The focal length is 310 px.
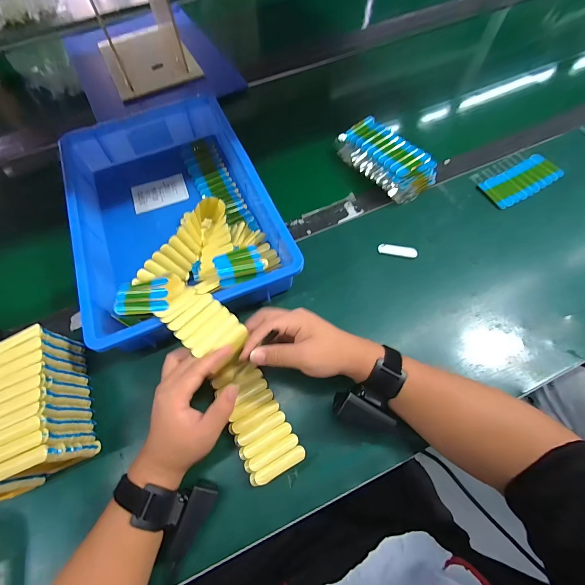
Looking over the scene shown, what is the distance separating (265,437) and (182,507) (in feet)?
0.369

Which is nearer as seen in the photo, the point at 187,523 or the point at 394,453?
the point at 187,523

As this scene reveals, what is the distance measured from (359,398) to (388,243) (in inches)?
10.73

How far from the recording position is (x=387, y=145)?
545mm

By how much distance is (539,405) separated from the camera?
734mm

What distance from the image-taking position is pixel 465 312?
0.477 meters

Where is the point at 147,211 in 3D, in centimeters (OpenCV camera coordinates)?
(-27.0, -15.1, 55.9)

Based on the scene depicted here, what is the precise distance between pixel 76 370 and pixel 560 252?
2.397ft

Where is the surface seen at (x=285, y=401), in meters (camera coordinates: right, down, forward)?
(-0.011, 0.146, 0.414)

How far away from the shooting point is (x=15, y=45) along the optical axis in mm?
856

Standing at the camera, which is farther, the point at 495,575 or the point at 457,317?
the point at 457,317

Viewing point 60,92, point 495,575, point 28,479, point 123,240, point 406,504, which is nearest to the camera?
point 495,575

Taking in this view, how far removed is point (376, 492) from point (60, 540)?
0.421 m

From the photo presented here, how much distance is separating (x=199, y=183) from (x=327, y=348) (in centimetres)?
41.2

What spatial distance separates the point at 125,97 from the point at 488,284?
839mm

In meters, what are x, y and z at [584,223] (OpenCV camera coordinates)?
(0.479, -0.115, 0.524)

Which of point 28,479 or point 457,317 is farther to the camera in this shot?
point 457,317

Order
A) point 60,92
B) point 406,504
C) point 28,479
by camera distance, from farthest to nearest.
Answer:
1. point 60,92
2. point 406,504
3. point 28,479

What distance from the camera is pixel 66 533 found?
0.370 meters

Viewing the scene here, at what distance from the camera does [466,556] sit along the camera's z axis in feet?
1.080

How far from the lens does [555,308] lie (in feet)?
1.523

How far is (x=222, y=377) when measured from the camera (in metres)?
0.405

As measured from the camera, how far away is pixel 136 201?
0.561m
